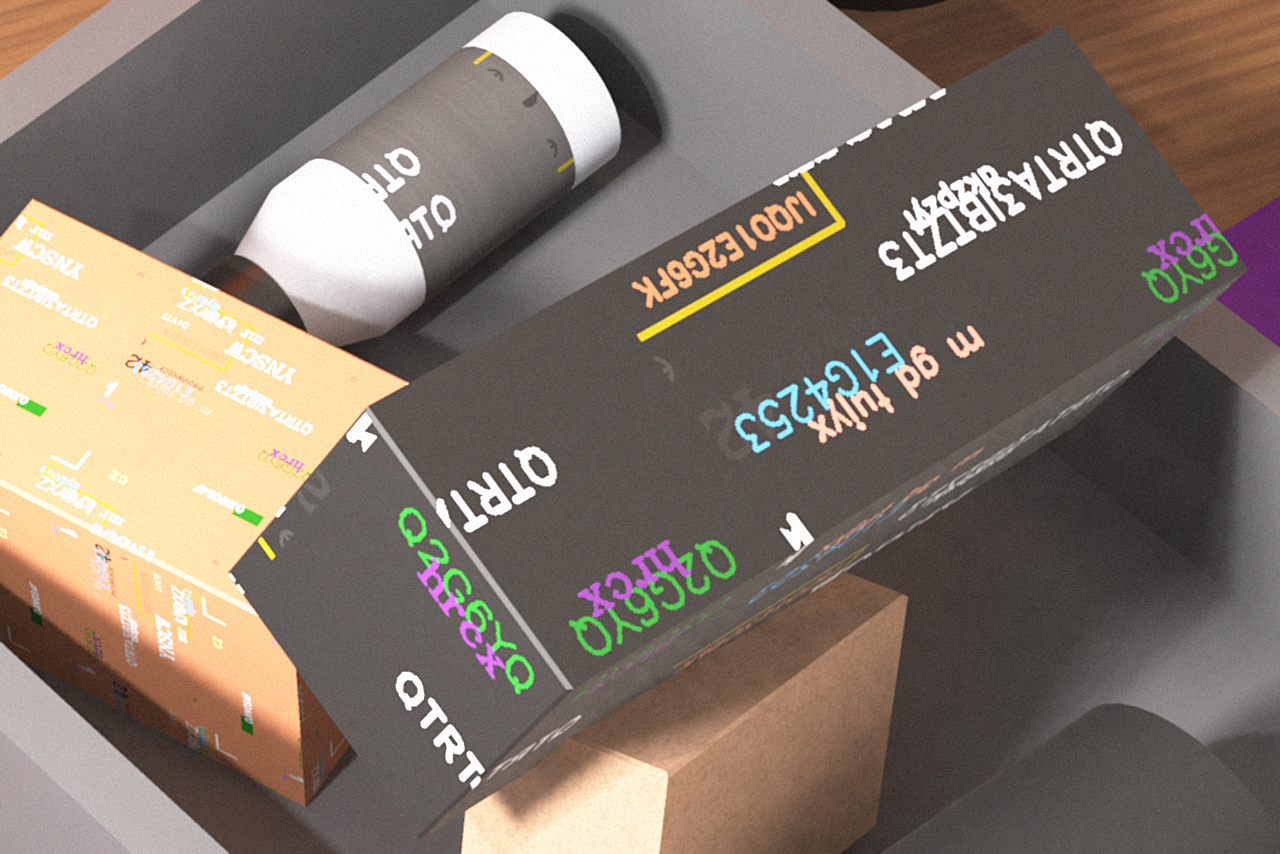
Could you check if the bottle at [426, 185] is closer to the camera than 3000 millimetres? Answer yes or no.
yes

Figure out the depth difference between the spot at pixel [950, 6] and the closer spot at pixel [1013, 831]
228 millimetres

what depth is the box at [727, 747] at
951 millimetres

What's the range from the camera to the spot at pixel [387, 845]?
1037 millimetres

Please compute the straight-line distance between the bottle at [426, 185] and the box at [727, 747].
195 millimetres

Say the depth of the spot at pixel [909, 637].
1070 millimetres

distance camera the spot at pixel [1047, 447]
1101 millimetres

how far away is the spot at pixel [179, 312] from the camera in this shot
1029 millimetres

